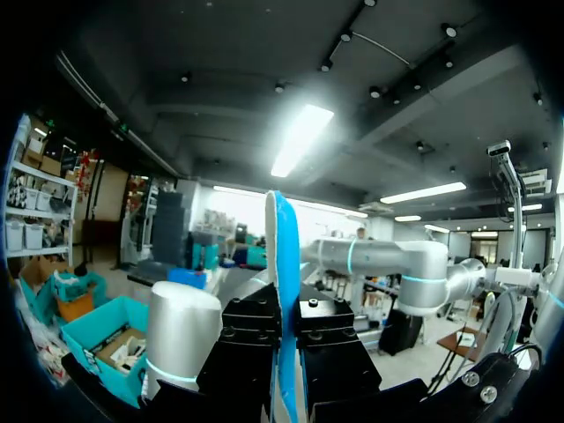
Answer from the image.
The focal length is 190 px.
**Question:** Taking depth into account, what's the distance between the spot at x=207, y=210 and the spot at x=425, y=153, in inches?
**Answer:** Estimated: 207.8 in.

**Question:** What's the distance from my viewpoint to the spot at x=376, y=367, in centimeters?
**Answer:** Roughly 130.0 cm.

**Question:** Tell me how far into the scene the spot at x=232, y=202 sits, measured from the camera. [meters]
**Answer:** Roughly 4.926 m.

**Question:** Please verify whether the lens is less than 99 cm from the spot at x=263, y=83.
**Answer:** No.

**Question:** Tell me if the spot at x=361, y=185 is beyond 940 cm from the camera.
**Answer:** No.

